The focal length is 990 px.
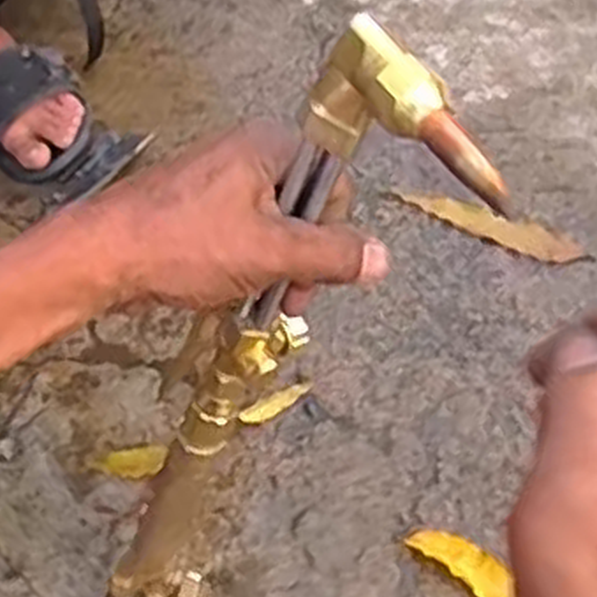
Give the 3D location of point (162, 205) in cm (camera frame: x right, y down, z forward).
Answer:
(-5.3, -3.7, 39.2)

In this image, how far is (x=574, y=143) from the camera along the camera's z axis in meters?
0.991

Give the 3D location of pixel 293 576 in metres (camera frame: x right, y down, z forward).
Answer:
(-0.004, 0.203, 0.725)

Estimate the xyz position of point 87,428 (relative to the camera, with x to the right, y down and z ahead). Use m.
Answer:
(-0.175, 0.108, 0.825)

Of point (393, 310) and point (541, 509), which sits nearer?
point (541, 509)

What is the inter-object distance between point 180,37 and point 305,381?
0.514m

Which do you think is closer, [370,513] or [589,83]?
[370,513]

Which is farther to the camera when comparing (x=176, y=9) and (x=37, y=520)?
(x=176, y=9)

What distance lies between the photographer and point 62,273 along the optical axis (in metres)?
0.377

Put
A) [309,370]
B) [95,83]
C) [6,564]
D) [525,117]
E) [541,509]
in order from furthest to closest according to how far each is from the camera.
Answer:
[95,83], [525,117], [309,370], [6,564], [541,509]

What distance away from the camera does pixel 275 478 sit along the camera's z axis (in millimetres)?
773

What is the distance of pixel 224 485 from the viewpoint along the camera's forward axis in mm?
766

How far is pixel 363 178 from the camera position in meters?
0.987

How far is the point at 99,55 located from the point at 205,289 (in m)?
0.796

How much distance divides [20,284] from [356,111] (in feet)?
0.464

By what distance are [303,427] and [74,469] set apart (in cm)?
18.7

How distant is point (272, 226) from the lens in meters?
0.395

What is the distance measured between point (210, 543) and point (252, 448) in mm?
82

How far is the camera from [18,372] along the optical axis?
2.756 feet

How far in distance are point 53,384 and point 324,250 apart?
0.491 metres

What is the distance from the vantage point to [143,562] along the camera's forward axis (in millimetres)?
605

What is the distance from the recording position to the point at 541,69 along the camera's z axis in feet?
3.486

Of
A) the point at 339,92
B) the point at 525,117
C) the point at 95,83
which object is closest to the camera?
the point at 339,92
